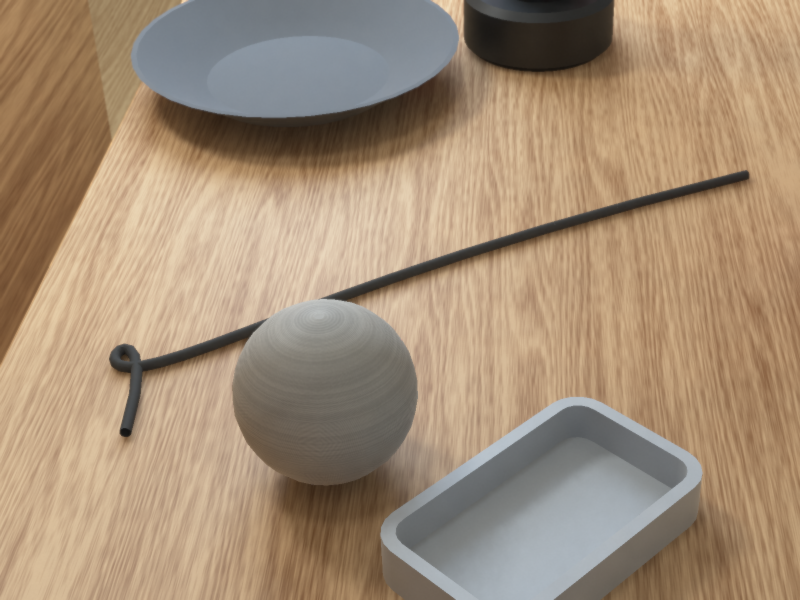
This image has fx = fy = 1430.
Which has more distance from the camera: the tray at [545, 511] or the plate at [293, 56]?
the plate

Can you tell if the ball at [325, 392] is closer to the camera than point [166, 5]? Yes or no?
yes

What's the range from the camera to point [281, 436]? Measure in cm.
48.7 centimeters

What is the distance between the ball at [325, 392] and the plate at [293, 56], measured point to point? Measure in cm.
37.3 centimeters

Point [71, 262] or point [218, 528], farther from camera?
point [71, 262]

